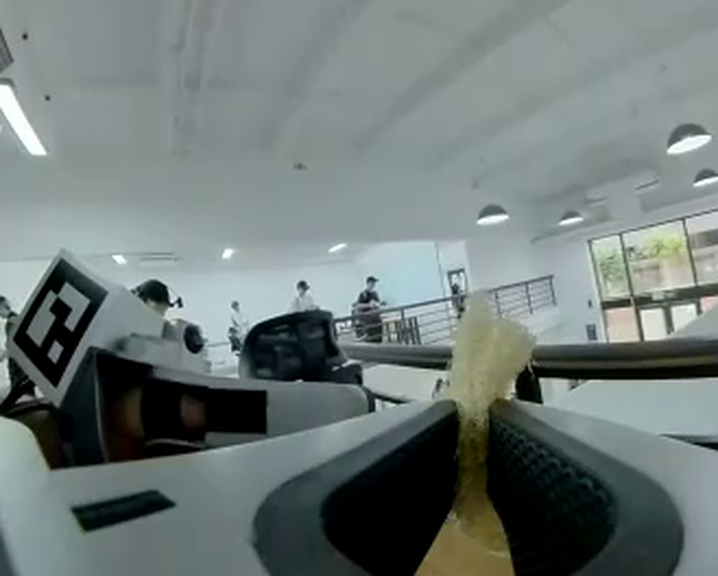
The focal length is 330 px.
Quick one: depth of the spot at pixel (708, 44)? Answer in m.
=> 1.712 metres.
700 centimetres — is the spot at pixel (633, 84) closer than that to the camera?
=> Yes.
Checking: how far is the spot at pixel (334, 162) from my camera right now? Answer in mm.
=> 4952 millimetres.
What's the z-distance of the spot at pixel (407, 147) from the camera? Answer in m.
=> 4.976 metres.
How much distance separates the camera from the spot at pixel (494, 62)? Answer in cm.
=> 297.0 centimetres.
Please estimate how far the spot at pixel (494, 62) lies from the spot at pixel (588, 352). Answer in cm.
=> 371.9 centimetres.
